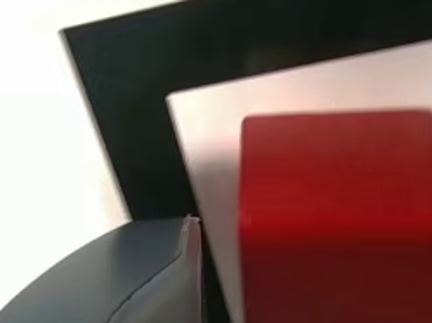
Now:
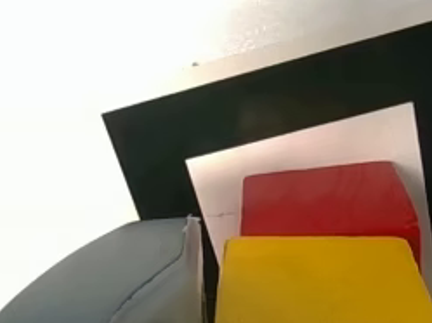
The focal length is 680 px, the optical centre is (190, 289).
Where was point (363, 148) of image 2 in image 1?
[397, 89]
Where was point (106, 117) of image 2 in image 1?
[65, 33]
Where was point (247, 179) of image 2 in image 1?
[246, 121]
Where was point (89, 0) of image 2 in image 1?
out of view
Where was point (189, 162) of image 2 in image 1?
[172, 98]
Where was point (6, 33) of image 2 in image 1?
out of view
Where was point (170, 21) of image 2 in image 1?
out of view
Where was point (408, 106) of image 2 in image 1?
out of view
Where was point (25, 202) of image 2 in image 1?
out of view
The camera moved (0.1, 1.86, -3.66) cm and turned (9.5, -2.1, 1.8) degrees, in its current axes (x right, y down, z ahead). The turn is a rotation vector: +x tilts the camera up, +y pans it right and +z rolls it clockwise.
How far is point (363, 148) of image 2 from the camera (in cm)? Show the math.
In image 1: (397, 89)
Lens distortion: small
Without the rotation = (397, 89) rotated by (-9.5, 2.1, -1.8) degrees = (412, 199)
Parallax in y = 199 − 148 = 51 px
Pixels from centre = 199 − 289 = -90 px
Depth = (focal length × move down − pixels from centre × move ahead) ÷ parallax = (680 × 1.86 − (-90) × (-3.66)) ÷ 51 = (1264.8 − 329.4) ÷ 51 = 935.4 ÷ 51 = 18.3 cm
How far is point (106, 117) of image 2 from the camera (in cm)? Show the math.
In image 1: (65, 33)
Lens distortion: small
Without the rotation = (65, 33) rotated by (-9.5, 2.1, -1.8) degrees = (90, 160)
Parallax in y = 160 − 117 = 43 px
Pixels from centre = 160 − 289 = -129 px
Depth = (focal length × move down − pixels from centre × move ahead) ÷ parallax = (680 × 1.86 − (-129) × (-3.66)) ÷ 43 = (1264.8 − 472.14) ÷ 43 = 792.66 ÷ 43 = 18.4 cm
